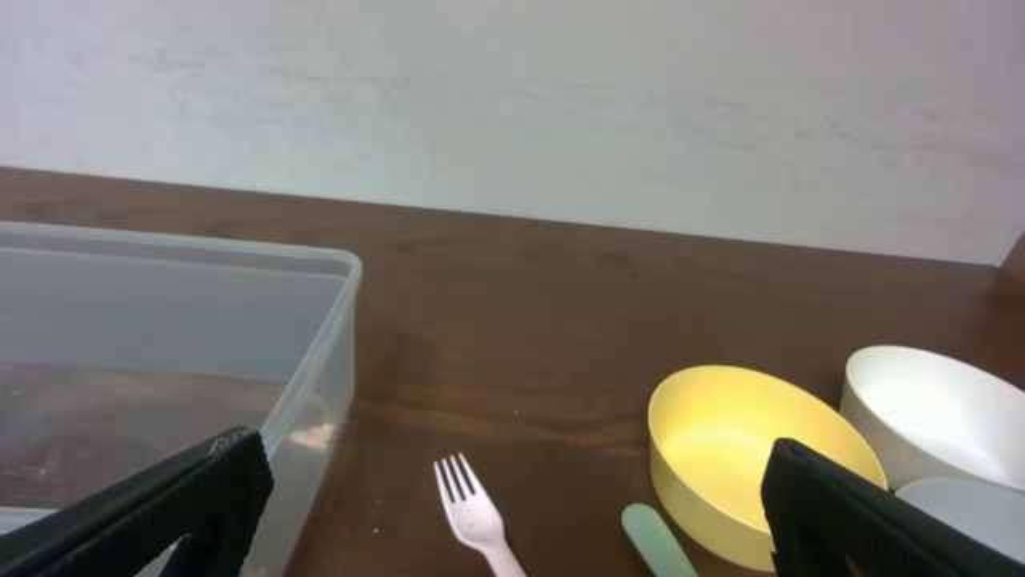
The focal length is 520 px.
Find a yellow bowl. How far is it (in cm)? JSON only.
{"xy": [724, 409], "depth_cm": 33.3}
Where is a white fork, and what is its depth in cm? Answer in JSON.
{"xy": [474, 520], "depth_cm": 27.2}
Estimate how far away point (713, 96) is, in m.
0.532
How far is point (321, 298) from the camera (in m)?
0.317
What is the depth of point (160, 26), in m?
0.529
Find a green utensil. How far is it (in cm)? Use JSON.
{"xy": [657, 544], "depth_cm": 26.7}
